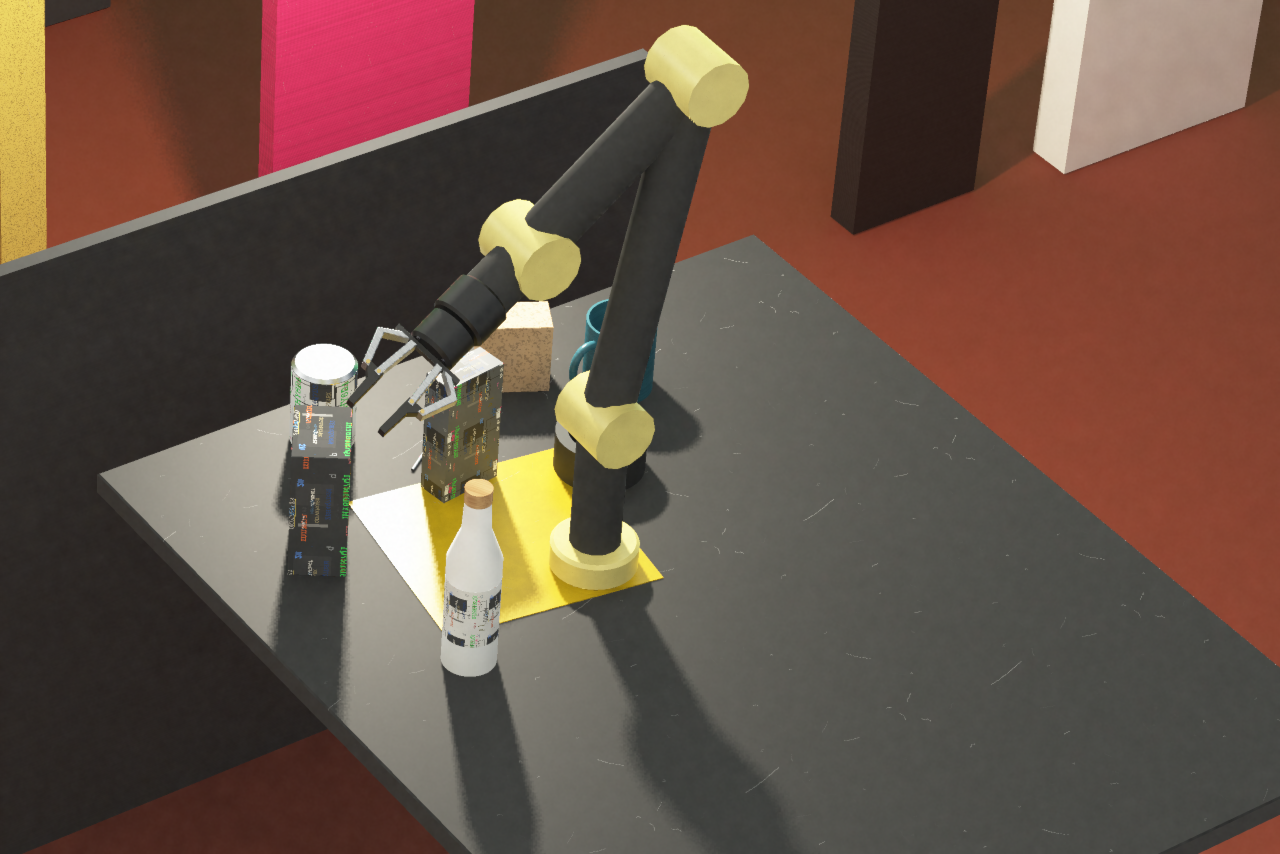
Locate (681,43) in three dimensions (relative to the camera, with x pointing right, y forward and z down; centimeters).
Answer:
(4.2, 483.8, -39.2)

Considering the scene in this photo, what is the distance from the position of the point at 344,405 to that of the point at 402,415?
0.421m

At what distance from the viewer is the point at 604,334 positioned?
4.996m

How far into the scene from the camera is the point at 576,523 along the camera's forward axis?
512.8 cm

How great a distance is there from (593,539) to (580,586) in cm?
5.6

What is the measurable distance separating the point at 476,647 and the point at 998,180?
2.419 meters

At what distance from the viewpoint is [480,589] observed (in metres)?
4.951

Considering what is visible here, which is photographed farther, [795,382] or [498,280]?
[795,382]

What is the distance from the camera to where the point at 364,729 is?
4942 millimetres

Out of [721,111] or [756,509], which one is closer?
[721,111]

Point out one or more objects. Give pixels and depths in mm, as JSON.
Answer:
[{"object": "bottle", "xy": [472, 588], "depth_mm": 4949}]

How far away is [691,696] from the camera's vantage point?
16.472 feet

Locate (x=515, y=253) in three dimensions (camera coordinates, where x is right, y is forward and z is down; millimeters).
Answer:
(-129, 4895, -179)

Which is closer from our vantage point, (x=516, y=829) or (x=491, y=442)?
(x=516, y=829)

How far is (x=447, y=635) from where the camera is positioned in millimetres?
5003

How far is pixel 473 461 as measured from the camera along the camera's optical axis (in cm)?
525.2

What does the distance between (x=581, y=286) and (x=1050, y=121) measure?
1.493 metres

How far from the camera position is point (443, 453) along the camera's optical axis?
5.214 m
